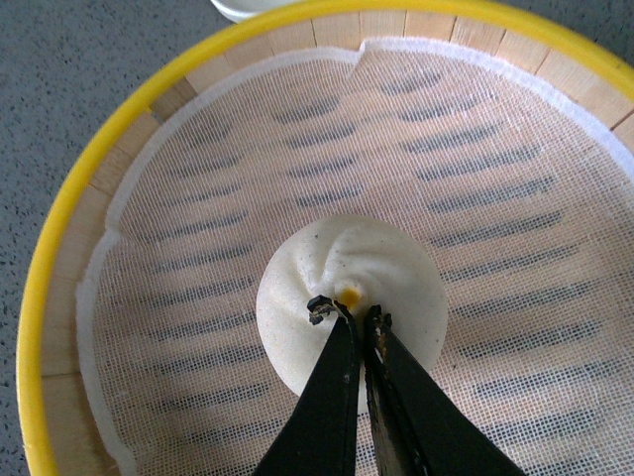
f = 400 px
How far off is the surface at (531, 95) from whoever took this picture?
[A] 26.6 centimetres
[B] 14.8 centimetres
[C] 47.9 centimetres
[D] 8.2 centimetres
[B] 14.8 centimetres
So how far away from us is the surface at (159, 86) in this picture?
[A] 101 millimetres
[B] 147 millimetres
[B] 147 millimetres
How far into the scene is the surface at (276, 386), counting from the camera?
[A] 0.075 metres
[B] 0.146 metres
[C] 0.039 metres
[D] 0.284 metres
[B] 0.146 metres
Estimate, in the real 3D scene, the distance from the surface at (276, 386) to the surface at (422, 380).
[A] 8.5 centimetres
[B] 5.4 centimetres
[A] 8.5 centimetres
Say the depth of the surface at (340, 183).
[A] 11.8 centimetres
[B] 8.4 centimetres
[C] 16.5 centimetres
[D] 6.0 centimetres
[C] 16.5 centimetres
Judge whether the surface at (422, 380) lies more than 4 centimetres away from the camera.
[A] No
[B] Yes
[B] Yes
